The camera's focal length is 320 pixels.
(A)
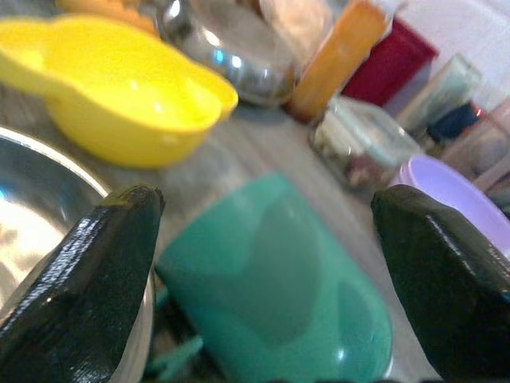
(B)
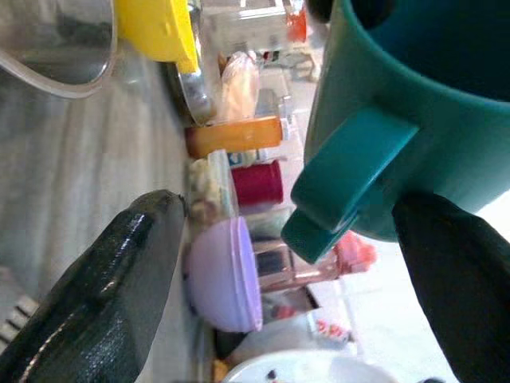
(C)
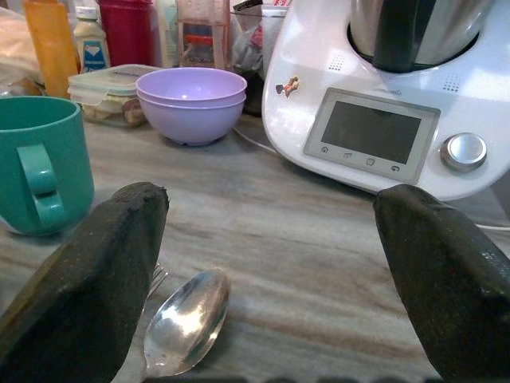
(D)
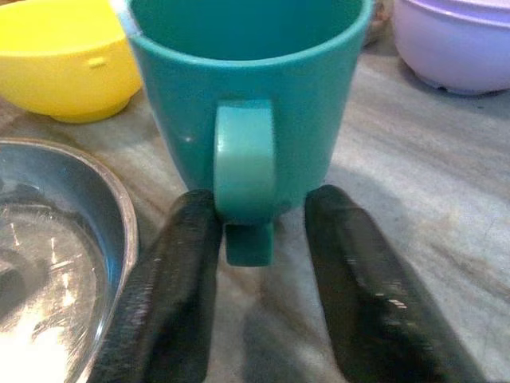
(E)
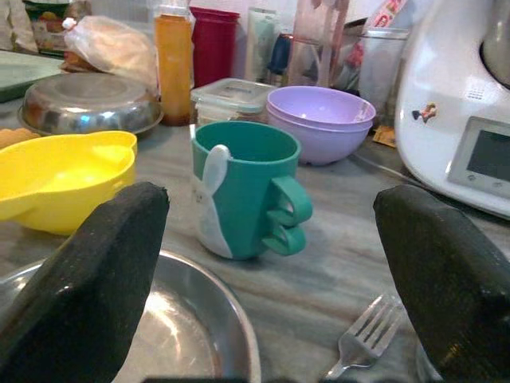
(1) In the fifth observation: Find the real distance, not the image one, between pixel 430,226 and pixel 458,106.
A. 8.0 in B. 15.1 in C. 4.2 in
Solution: B.
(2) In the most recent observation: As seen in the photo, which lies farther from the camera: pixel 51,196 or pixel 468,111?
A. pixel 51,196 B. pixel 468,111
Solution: B.
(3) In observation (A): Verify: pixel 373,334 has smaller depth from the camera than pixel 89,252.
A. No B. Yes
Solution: A.
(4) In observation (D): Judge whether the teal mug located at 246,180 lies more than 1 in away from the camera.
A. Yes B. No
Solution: A.
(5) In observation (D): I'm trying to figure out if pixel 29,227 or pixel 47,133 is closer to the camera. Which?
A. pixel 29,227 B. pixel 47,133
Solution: A.
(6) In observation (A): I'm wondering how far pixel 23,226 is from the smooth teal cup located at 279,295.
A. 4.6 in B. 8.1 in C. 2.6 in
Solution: A.
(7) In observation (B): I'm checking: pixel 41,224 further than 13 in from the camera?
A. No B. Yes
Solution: A.
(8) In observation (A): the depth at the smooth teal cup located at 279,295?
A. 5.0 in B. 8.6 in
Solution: A.
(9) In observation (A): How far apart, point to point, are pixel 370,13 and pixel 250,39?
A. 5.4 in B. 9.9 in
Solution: A.
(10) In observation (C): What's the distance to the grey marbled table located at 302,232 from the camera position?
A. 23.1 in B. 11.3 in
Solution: B.
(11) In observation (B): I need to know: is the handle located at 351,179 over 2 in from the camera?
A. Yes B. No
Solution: A.
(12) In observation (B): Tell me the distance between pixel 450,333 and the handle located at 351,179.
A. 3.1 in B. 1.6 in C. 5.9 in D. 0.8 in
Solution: B.
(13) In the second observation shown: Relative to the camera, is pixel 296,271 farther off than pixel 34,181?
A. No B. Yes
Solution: B.
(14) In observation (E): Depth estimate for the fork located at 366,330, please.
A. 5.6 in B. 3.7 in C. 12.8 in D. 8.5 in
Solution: D.
